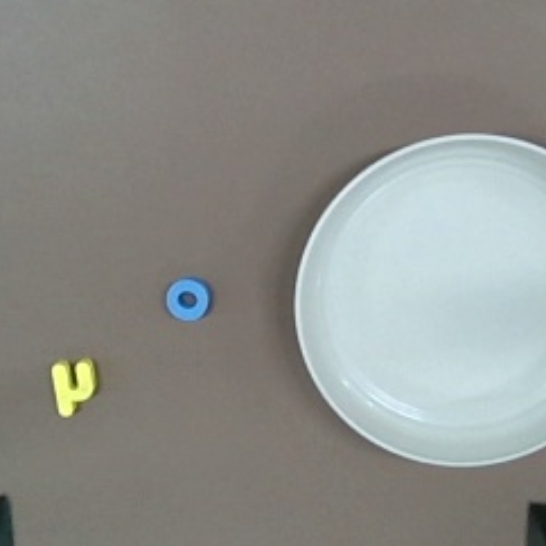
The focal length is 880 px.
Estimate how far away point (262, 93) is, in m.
0.500
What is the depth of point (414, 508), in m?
0.547
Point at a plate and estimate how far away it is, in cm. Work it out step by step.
Position in the image: (468, 289)
Edge pixels: (468, 136), (468, 465)
Size in the image = 465 − 136 = 329 px
Physical size ≈ 19.7 cm
Distance = focal length × physical size / size in the image = 880 × 19.7 / 329 = 52.7 cm
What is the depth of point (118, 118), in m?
0.502
